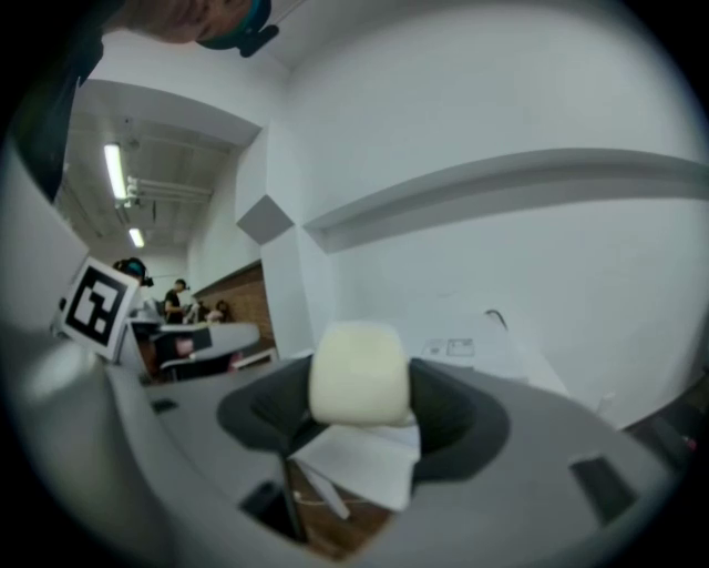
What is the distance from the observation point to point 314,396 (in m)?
0.082

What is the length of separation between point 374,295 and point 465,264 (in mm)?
426

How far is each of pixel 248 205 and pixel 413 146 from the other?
82.4 centimetres

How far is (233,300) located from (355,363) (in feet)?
7.960

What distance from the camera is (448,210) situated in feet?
1.948

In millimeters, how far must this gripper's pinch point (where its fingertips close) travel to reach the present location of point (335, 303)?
849

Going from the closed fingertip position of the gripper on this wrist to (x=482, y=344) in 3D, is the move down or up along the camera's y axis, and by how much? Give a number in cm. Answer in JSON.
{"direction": "down", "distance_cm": 6.4}

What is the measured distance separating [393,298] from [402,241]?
0.264 metres

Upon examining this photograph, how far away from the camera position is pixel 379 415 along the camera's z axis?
0.075 m

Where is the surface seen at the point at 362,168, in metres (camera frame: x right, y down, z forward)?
(0.025, -0.437, 0.581)

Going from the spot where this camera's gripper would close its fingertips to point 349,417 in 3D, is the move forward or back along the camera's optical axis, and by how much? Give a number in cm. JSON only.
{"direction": "back", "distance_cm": 3.1}

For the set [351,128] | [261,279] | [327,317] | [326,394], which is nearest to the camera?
[326,394]

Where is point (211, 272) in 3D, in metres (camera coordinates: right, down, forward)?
(-2.184, -0.111, 2.034)

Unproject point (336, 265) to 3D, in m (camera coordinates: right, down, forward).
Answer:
(-0.113, -0.078, 0.920)

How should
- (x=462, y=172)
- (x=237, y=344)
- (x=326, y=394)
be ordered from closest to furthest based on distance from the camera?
(x=326, y=394) < (x=237, y=344) < (x=462, y=172)

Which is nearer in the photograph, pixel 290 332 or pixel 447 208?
pixel 447 208

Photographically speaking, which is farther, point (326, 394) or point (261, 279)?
point (261, 279)

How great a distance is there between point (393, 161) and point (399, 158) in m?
0.023

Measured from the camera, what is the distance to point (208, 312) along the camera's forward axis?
2.757m

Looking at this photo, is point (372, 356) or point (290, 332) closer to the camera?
point (372, 356)

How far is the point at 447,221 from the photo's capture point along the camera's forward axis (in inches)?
23.68

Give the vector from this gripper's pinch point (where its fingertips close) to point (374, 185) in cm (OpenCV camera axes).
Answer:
(7.5, -39.8, 45.6)

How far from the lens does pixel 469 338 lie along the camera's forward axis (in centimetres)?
28.3

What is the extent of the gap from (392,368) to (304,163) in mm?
994

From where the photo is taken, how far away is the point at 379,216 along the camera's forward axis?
0.759 m

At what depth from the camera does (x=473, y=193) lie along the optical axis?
1.739 feet

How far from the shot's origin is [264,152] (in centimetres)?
67.4
